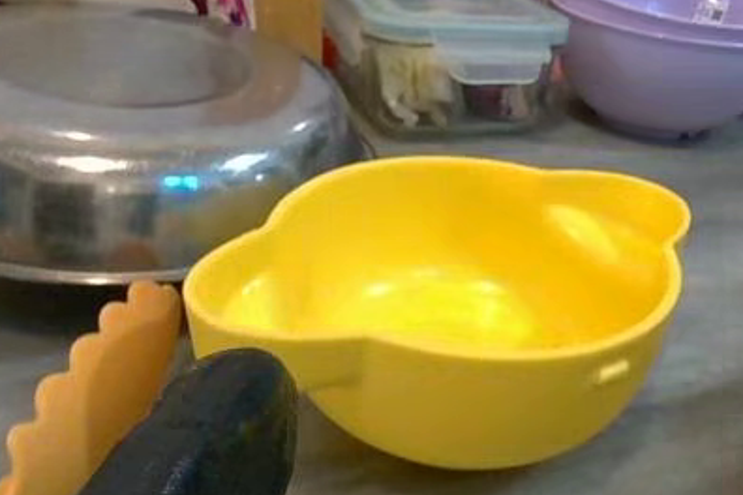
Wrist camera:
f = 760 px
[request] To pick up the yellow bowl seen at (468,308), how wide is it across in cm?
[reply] 10.7
